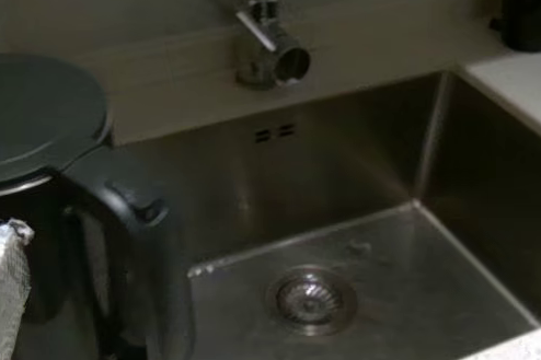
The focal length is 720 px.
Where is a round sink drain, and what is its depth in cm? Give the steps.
Location: (308, 294)
Opposite edges: (273, 281), (351, 320)
Span in the image = sqrt((351 - 273)**2 + (320 - 281)**2) = 87 px
Physical span ~ 11.1 cm
Distance from the camera = focal length * physical span / span in the image = 720 * 11.1 / 87 = 91.9 cm
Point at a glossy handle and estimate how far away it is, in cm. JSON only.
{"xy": [148, 347], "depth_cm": 38.4}
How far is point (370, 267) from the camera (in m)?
0.95
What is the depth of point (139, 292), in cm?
35.0
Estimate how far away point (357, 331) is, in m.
0.87
